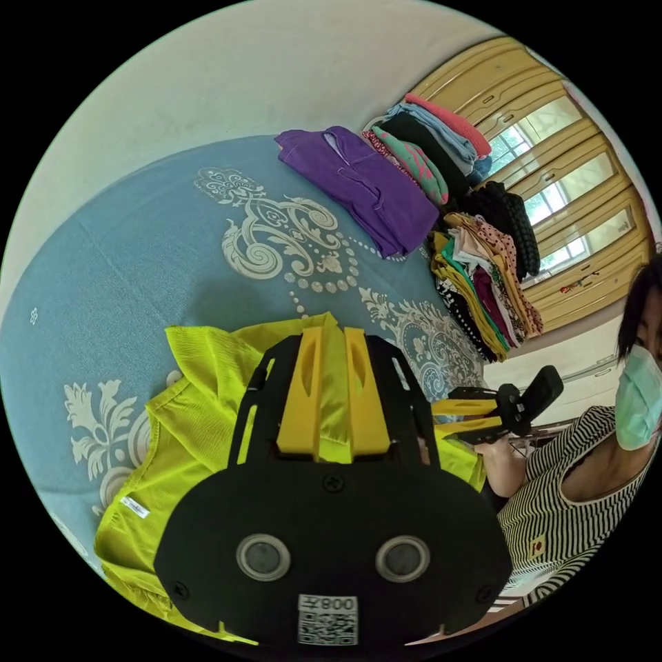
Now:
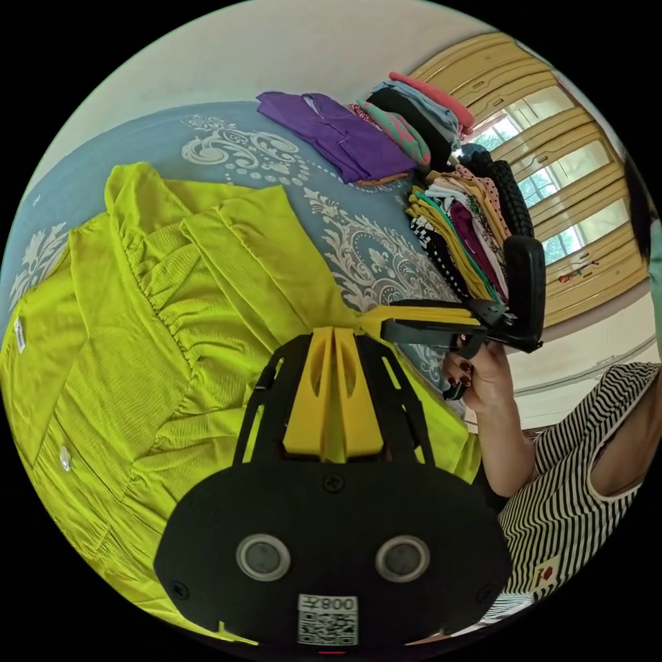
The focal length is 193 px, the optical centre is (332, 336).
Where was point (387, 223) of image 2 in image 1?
[421, 296]
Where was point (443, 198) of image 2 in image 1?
[467, 263]
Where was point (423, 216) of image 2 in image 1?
[449, 279]
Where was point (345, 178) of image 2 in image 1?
[384, 254]
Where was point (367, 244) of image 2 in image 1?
[411, 335]
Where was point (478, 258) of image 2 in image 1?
[493, 315]
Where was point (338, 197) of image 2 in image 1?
[384, 285]
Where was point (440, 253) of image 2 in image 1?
[461, 310]
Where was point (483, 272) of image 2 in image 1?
[496, 324]
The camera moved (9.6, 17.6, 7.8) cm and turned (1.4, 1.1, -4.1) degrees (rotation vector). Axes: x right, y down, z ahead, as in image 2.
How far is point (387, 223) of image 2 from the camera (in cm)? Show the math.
Same point in image 1: (421, 296)
Lens distortion: too large to triangulate
Depth ≈ 37.7 cm
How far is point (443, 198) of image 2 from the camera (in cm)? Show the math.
Same point in image 1: (467, 263)
Lens distortion: too large to triangulate
Depth ≈ 35.7 cm
